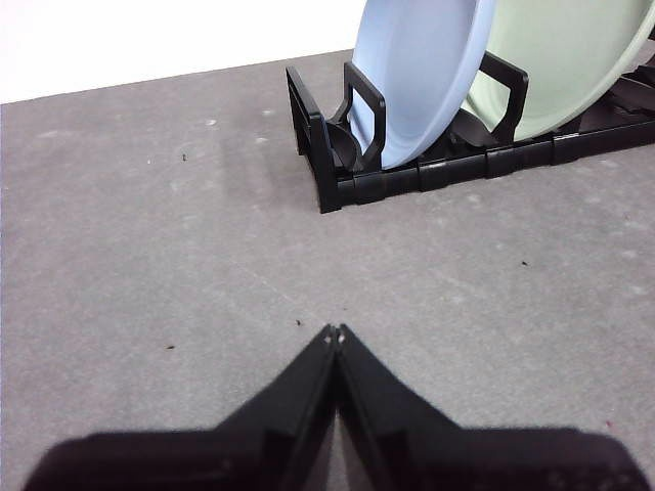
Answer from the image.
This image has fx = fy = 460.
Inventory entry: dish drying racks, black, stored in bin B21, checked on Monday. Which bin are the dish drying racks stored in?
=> Bin B21
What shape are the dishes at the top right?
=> They are round and fairly flat, like discs.
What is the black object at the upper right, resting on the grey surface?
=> A dish rack
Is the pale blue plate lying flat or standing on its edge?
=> It is standing on its edge.
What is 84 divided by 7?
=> 12
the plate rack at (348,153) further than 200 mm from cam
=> yep
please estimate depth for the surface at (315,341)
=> 117 mm
